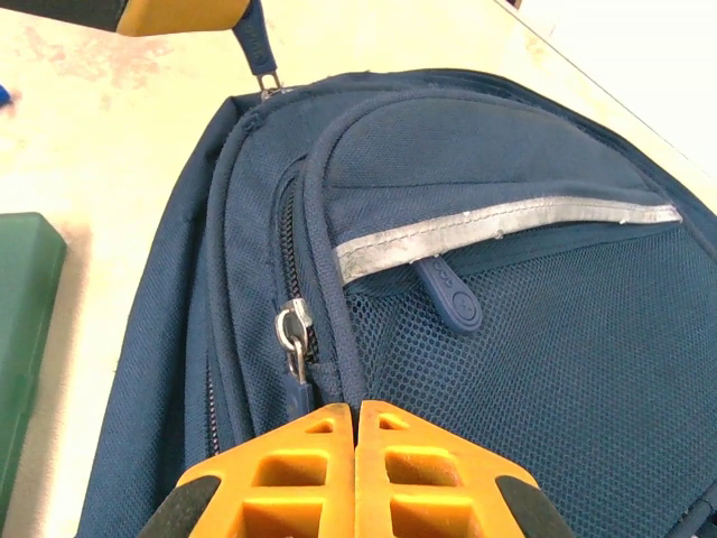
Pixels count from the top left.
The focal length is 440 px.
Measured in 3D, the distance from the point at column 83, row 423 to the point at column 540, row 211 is 0.223m.
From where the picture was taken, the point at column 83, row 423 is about 0.203m away.
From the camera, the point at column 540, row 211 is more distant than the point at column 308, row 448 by 0.095m.
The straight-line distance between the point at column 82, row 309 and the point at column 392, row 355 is 0.192m.
